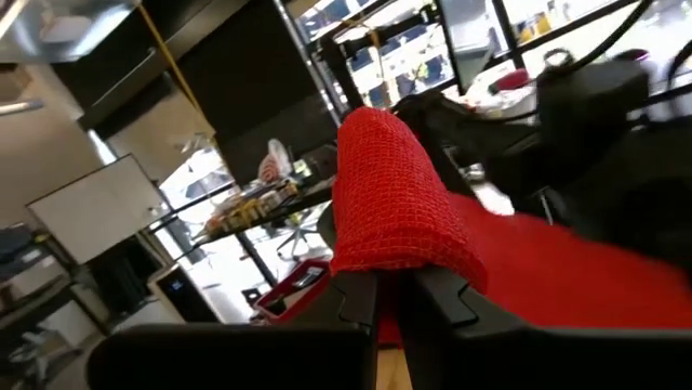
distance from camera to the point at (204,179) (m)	4.06
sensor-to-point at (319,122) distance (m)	3.36
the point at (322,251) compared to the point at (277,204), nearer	point at (277,204)
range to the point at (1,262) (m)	2.46
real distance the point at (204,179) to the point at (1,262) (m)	1.90
